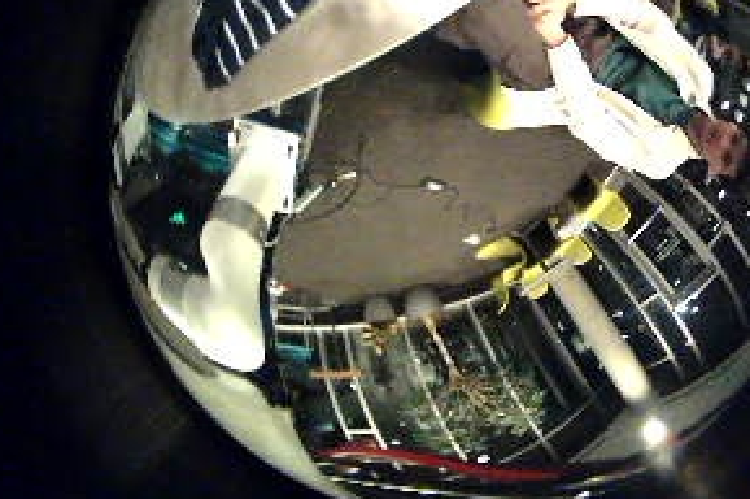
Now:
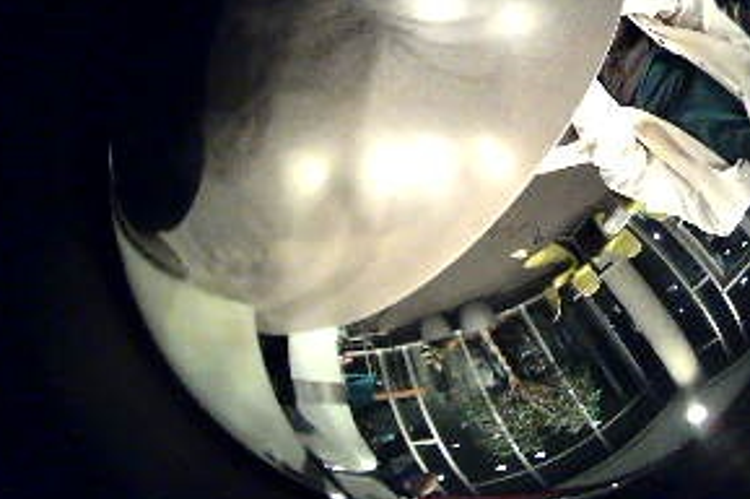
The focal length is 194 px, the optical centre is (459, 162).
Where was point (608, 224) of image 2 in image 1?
[561, 231]
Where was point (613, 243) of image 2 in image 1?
[565, 246]
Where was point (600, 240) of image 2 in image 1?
[552, 242]
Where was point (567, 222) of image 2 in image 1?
[521, 219]
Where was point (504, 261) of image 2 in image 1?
[456, 246]
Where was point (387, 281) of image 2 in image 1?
[391, 20]
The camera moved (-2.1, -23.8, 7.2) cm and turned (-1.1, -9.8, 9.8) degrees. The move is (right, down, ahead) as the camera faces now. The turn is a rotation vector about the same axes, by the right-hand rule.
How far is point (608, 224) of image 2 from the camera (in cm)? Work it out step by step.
Same point in image 1: (561, 231)
Lens distortion: too large to triangulate
Depth ≈ 262.5 cm
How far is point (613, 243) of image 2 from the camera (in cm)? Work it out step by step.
Same point in image 1: (565, 246)
Lens distortion: too large to triangulate
Depth ≈ 217.2 cm
